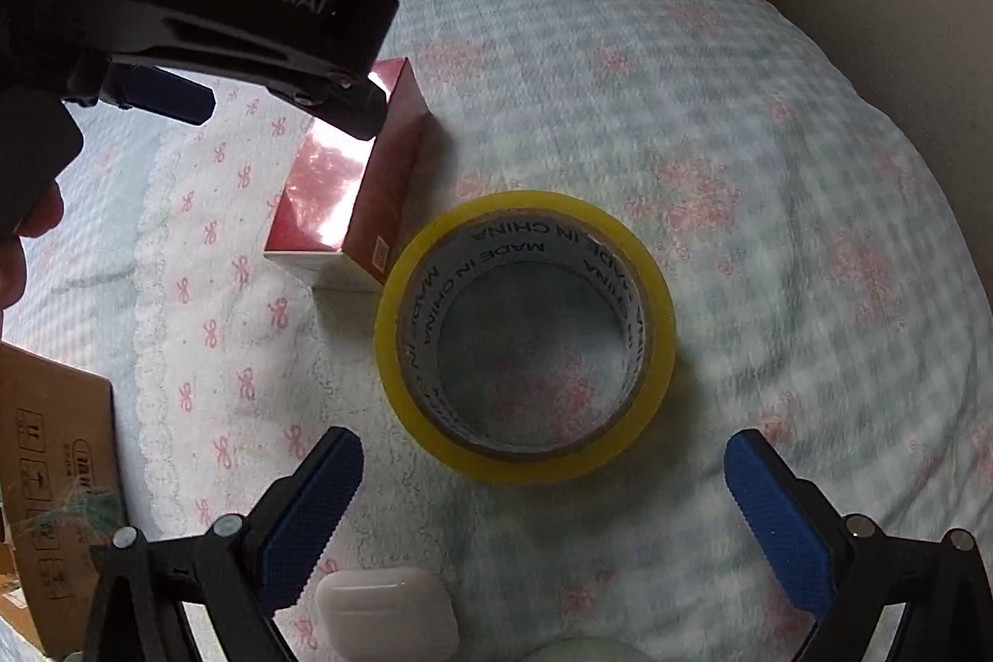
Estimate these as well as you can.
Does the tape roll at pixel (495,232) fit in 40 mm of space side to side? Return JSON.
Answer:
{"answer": false}
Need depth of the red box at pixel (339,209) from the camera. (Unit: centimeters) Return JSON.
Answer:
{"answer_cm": 14.5}
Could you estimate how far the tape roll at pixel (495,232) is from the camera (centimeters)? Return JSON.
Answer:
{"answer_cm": 14.7}
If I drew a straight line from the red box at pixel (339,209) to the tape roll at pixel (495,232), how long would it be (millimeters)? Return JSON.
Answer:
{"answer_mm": 60}
